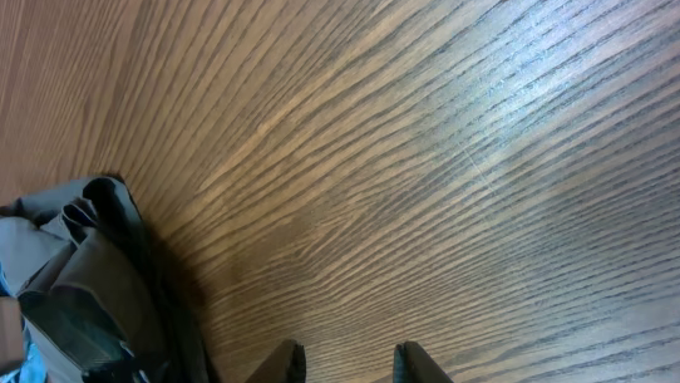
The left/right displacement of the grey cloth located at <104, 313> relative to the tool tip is 17.5cm to the left.
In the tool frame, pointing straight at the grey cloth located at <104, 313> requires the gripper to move down.
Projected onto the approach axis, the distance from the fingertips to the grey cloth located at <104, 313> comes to 16.0cm.
